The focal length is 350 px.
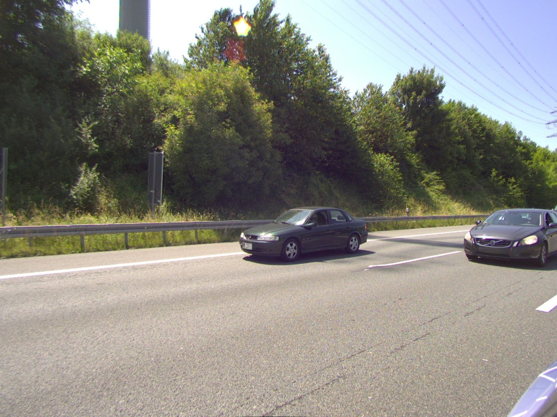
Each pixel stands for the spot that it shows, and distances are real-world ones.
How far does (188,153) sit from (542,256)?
14.6 metres

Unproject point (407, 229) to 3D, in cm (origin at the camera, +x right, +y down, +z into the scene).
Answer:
(801, 123, 2163)

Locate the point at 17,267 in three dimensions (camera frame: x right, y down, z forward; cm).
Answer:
(-592, 129, 776)

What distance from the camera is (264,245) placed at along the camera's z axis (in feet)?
29.5

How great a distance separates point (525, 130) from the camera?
6094cm

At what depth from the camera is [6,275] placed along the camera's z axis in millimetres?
6881

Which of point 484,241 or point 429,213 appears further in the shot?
point 429,213

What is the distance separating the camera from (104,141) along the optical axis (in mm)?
16834

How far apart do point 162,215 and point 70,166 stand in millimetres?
4362

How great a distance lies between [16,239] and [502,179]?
199 ft

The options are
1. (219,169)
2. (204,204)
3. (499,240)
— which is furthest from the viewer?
(204,204)

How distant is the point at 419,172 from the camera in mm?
38819

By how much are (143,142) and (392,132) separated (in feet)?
81.3

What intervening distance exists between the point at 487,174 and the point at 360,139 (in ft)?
121

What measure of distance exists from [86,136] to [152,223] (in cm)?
658

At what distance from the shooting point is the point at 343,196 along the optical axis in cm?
2668

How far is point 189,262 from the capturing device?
28.7 feet

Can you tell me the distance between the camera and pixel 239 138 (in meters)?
16.9

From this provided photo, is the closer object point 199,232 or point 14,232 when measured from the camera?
point 14,232

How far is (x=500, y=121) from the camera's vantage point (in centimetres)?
5861

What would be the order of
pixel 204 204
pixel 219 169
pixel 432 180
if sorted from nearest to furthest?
pixel 219 169, pixel 204 204, pixel 432 180

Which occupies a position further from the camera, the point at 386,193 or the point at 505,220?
the point at 386,193

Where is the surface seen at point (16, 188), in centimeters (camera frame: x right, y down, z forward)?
(-1029, -76, 1336)
